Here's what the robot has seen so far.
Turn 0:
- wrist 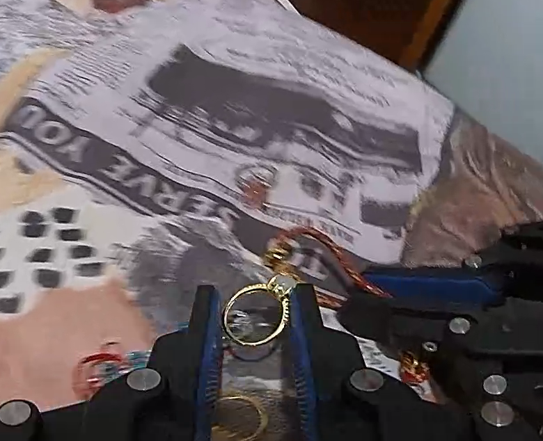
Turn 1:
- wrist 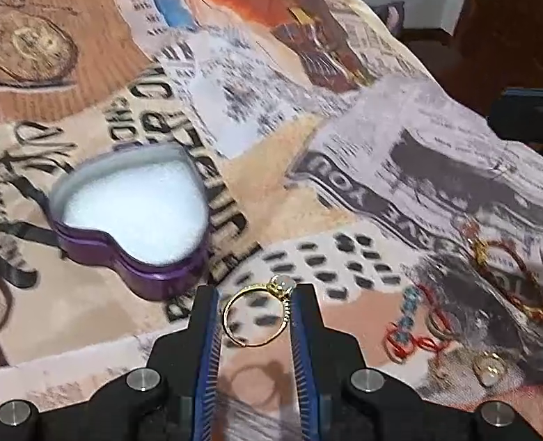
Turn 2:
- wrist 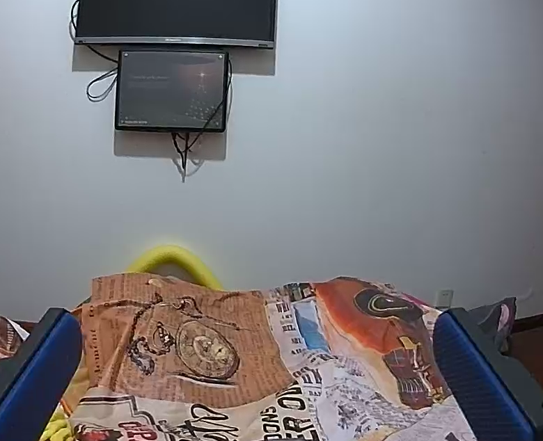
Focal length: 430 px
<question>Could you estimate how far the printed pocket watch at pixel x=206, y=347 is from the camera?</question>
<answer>78.3 centimetres</answer>
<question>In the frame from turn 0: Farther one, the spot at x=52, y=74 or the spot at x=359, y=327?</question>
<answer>the spot at x=52, y=74</answer>
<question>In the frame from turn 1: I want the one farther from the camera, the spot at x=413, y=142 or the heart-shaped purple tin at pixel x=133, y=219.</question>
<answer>the spot at x=413, y=142</answer>
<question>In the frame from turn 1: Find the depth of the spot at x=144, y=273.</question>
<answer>22.4 centimetres</answer>
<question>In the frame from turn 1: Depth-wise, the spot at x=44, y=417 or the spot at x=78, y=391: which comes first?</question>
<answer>the spot at x=44, y=417</answer>
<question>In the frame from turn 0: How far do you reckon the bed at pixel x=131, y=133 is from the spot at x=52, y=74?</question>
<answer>6.1 centimetres</answer>
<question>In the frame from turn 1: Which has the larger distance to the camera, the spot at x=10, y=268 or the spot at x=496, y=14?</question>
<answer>the spot at x=496, y=14</answer>
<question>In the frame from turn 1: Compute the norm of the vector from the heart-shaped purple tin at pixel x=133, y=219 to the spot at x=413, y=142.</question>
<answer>24.1 centimetres</answer>
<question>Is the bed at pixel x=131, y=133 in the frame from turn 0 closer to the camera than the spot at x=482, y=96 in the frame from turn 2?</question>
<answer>yes</answer>
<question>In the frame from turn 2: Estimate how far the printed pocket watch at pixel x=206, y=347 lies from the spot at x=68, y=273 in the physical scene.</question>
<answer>102.9 centimetres</answer>
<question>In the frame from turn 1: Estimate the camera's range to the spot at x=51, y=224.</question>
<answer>23.3 centimetres</answer>
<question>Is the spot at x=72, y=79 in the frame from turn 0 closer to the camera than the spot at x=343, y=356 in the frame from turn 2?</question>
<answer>yes</answer>
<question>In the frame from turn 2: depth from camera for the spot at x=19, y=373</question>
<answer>8.4 centimetres</answer>
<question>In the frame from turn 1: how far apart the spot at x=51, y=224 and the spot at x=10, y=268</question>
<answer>4.5 centimetres</answer>
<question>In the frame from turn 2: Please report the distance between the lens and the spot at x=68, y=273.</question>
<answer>155.6 centimetres</answer>
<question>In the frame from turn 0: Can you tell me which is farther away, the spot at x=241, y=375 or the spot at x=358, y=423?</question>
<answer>the spot at x=241, y=375</answer>
